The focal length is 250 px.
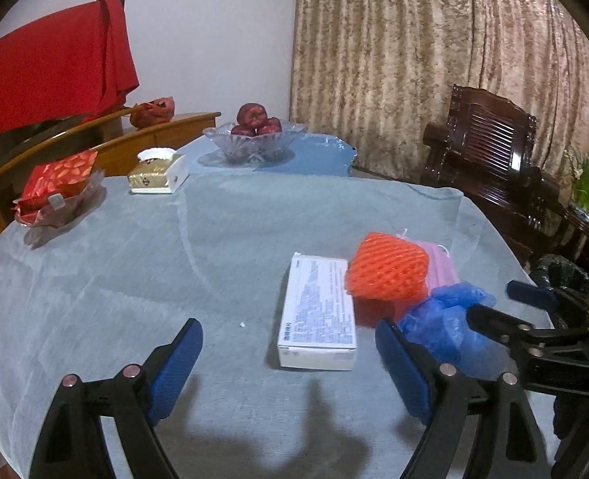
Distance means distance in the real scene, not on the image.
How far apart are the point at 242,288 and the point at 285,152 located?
1.539 feet

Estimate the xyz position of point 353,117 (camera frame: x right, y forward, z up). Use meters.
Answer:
(0.529, 1.967, 1.098)

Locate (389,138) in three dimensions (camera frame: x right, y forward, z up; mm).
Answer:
(818, 1881, 879)

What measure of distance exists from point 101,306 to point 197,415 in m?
0.168

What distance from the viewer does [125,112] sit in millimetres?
823

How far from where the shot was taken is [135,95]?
42.50 inches

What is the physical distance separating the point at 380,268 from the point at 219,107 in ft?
6.303

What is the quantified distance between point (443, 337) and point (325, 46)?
2.460 m

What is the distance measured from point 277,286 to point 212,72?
6.130ft

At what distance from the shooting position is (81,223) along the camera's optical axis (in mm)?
340

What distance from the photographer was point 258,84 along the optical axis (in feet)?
6.030

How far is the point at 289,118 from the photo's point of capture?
2.349m

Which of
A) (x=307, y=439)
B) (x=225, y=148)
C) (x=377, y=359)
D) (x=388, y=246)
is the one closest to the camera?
(x=307, y=439)

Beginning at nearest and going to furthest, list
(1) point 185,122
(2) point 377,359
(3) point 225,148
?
(2) point 377,359 → (3) point 225,148 → (1) point 185,122

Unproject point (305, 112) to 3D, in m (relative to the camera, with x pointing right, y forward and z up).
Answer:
(0.116, 2.206, 1.260)

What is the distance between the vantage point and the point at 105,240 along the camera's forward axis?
11.72 inches

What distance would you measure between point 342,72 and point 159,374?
2.376 metres

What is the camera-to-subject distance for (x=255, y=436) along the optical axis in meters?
0.124

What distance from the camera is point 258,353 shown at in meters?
0.182

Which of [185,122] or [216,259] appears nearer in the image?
[216,259]

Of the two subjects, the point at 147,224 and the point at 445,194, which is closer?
the point at 147,224

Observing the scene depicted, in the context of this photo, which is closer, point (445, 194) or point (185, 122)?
point (445, 194)

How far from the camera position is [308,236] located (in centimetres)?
32.1
